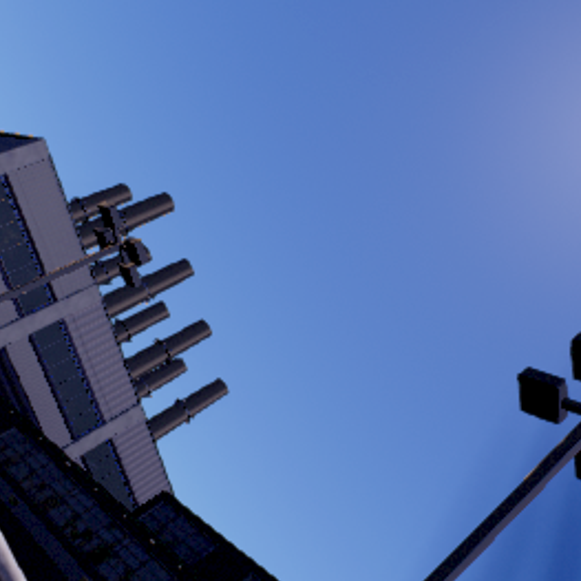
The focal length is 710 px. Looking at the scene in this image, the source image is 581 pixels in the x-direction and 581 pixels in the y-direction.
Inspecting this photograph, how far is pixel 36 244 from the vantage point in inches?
1434

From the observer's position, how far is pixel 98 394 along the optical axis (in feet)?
133

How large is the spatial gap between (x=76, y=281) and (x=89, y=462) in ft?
35.6

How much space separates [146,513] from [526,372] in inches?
858

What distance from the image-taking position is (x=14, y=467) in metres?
28.0

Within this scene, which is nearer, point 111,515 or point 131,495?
point 111,515

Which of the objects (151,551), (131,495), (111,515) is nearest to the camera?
(151,551)

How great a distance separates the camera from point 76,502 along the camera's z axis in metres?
25.3

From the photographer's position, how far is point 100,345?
39.9 m

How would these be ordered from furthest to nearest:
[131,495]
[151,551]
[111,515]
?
1. [131,495]
2. [111,515]
3. [151,551]

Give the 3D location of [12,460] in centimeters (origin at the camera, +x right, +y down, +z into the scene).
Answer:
(-1103, 681, 2849)

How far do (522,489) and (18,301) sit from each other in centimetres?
3247

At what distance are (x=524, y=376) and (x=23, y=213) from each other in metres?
30.8

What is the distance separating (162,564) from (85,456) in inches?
815

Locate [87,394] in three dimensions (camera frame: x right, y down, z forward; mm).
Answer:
(-11355, 5894, 40162)

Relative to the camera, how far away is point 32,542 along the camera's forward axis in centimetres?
2368

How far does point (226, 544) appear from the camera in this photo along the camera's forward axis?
2584 cm

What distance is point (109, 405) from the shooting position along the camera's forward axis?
1617 inches

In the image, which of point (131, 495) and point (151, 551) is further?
point (131, 495)

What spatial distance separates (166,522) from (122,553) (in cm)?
534

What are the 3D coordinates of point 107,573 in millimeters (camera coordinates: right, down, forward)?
(-5620, 8758, 21893)

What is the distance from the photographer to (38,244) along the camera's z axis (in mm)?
36483
